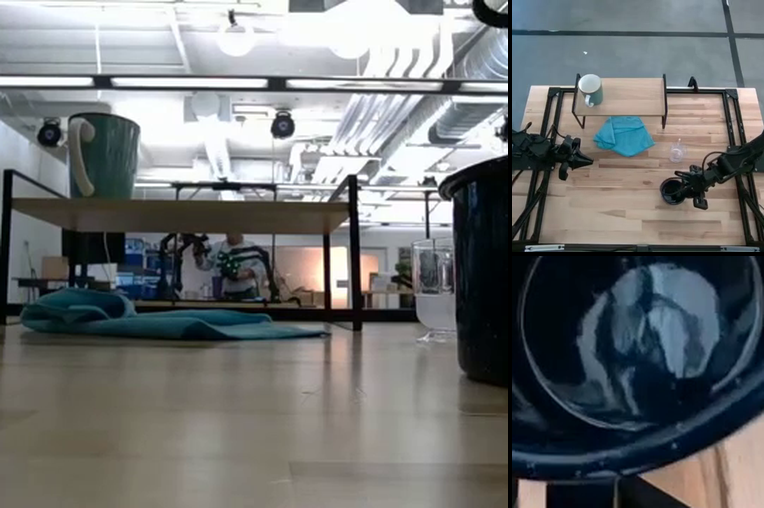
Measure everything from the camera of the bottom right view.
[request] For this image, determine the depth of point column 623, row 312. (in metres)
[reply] 0.155 m
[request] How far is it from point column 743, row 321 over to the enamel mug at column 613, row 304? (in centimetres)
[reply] 3.8 cm
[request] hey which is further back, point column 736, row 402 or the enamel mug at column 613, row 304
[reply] The enamel mug at column 613, row 304
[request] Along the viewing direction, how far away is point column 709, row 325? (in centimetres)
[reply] 15.3 cm
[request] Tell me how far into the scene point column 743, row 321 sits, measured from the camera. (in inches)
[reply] 5.9 in
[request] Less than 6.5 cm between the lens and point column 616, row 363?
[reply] No
